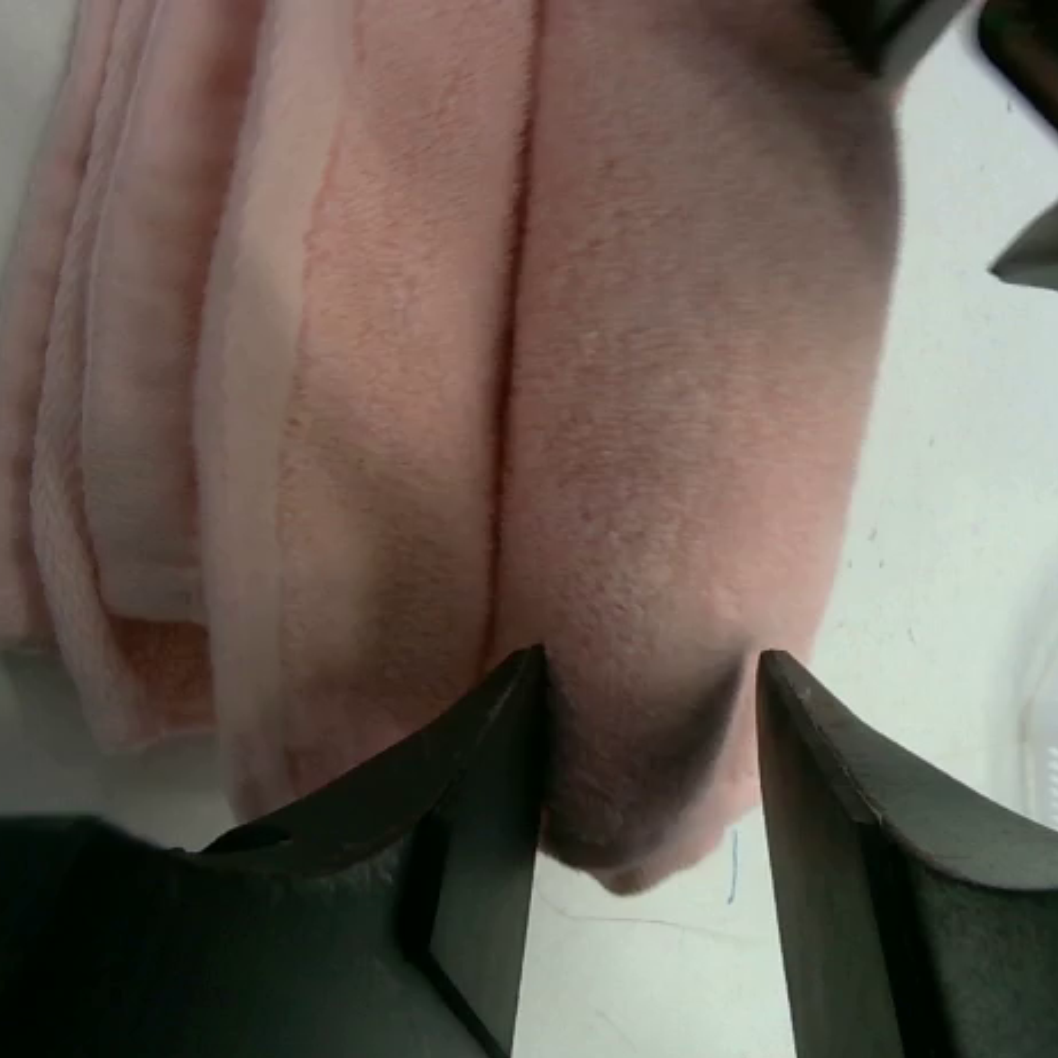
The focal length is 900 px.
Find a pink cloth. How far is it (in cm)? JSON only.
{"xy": [440, 337], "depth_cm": 14.3}
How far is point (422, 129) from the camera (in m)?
0.14
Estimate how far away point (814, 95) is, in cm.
13.8
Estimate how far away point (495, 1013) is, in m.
0.11
